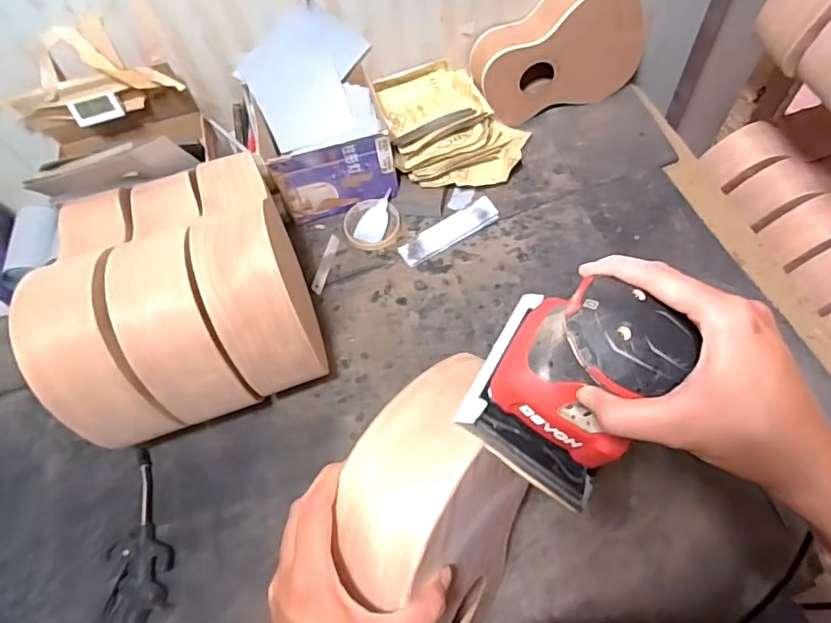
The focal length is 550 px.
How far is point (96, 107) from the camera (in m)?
0.702
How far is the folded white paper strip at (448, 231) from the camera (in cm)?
82.4
